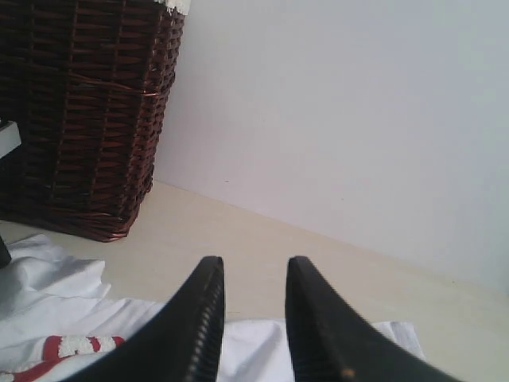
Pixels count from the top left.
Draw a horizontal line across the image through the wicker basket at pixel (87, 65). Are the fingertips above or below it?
below

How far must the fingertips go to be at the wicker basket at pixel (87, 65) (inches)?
about 14.3 inches

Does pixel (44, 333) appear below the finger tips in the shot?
yes

